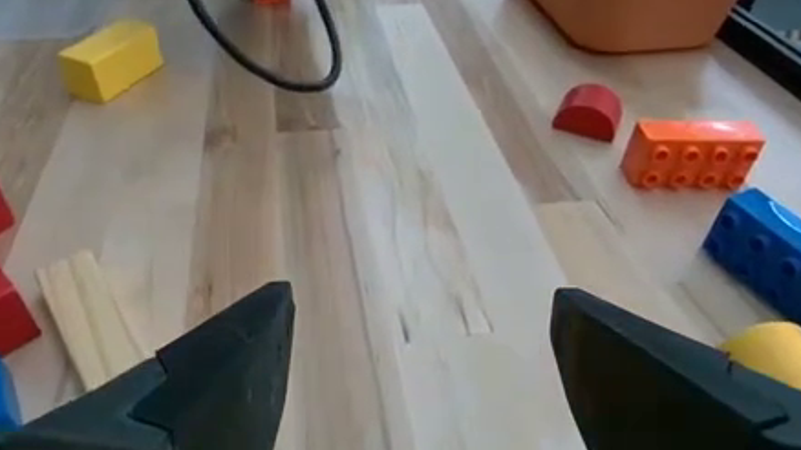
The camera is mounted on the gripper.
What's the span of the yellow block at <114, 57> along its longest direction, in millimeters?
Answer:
65 millimeters.
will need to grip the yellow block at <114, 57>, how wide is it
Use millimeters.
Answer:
39 millimeters.
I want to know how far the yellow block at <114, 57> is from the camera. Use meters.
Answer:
0.380 meters.
